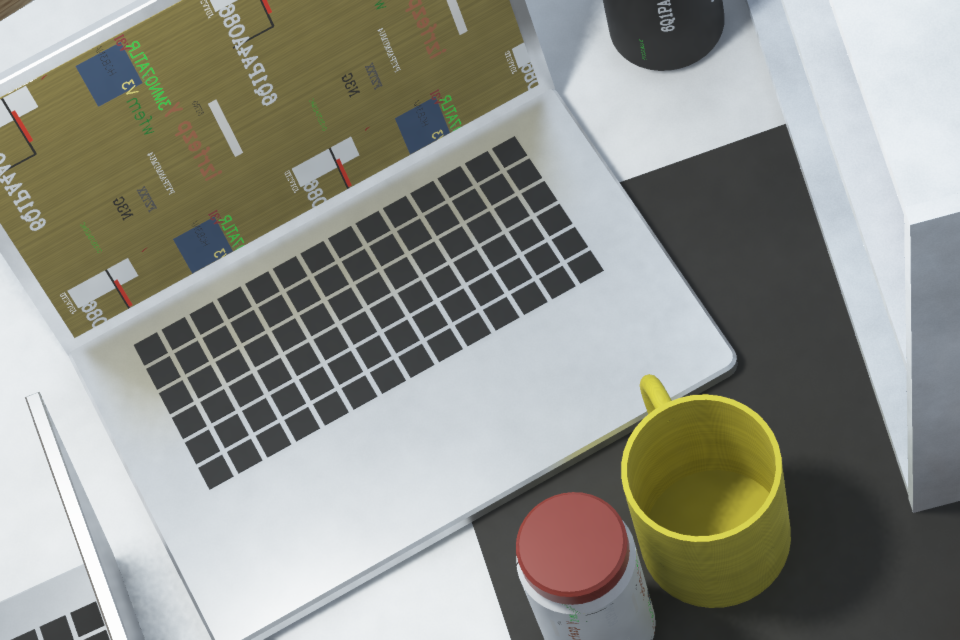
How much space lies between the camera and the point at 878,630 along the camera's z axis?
127.7 centimetres

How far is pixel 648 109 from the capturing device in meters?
1.455

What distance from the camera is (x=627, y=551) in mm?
1192

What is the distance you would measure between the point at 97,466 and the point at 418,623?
0.224 metres

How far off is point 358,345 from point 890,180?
347 millimetres

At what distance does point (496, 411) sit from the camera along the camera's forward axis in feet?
4.467

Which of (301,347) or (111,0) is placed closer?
(301,347)

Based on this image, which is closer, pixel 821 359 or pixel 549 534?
pixel 549 534

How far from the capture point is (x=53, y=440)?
3.882 ft

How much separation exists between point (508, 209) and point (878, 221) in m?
0.286

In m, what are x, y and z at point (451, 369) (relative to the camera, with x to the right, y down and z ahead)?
(-0.017, 0.029, 1.379)

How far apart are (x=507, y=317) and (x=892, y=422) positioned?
231 millimetres

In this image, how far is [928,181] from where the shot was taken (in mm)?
1032

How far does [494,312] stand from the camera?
54.74 inches

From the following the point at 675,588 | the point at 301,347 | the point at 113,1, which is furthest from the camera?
the point at 113,1

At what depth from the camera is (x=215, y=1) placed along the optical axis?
1301mm

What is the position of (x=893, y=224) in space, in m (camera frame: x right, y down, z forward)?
(0.210, -0.048, 1.202)
